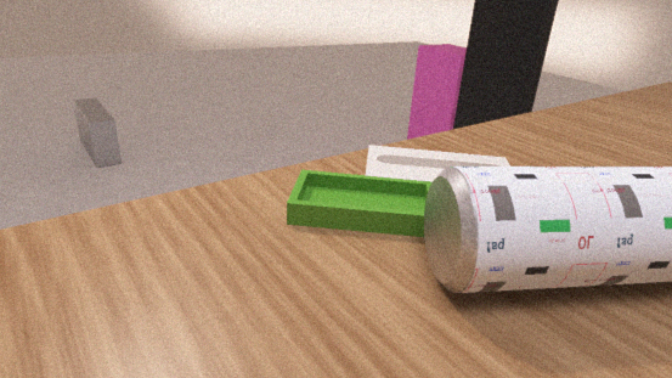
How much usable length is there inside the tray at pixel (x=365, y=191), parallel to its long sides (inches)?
2.8 in
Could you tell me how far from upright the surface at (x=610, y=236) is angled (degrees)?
22 degrees
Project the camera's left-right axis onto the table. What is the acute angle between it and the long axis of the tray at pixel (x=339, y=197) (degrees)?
6 degrees
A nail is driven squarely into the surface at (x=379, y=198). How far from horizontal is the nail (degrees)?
89 degrees
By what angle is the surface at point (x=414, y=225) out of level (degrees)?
90 degrees
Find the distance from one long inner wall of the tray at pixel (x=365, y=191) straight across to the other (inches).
1.3 in
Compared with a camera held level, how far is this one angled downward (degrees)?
27 degrees
